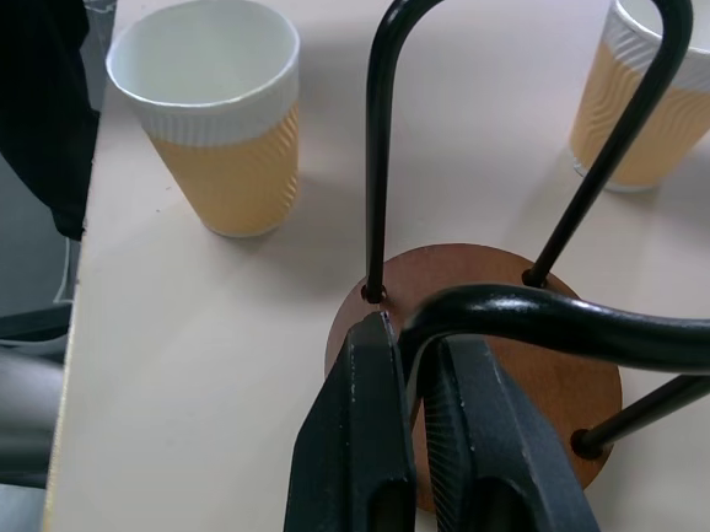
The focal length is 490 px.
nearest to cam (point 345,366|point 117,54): point 345,366
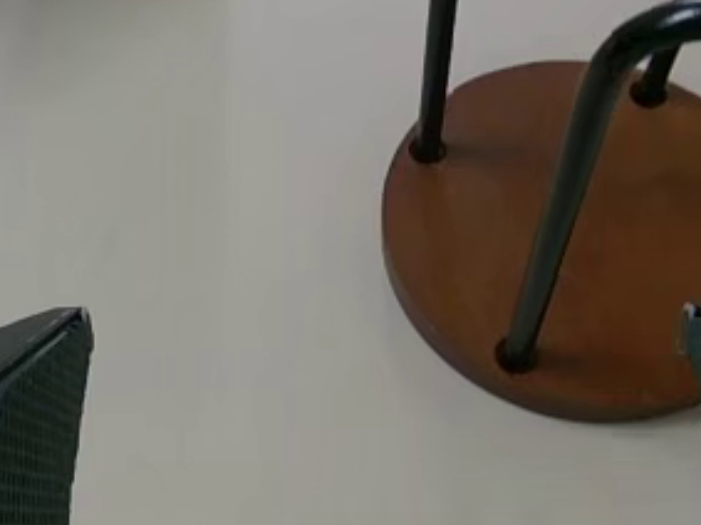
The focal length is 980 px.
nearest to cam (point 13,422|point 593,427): point 13,422
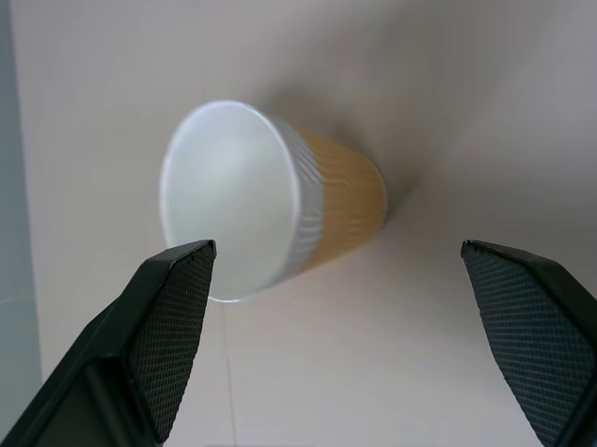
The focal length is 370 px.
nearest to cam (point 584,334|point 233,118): point 584,334
